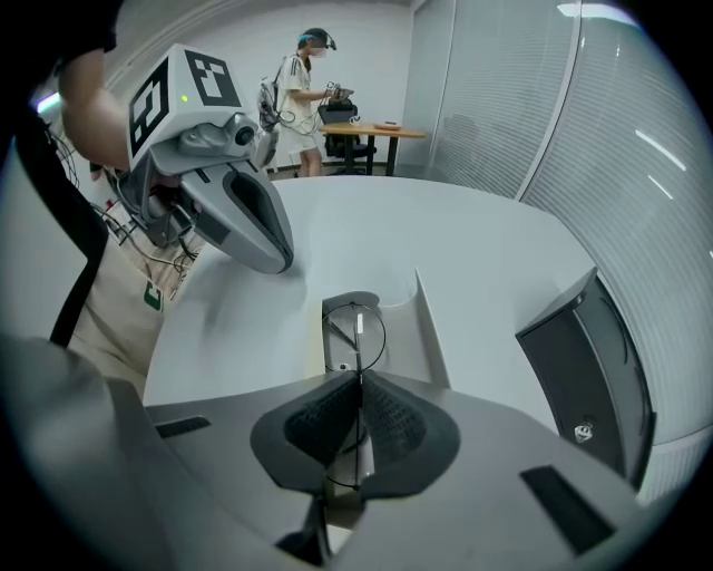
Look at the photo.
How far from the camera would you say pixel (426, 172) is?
1431 millimeters
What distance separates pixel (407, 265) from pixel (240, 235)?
169 millimeters
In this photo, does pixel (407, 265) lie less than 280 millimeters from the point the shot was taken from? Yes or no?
yes
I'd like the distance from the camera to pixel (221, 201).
89 millimeters
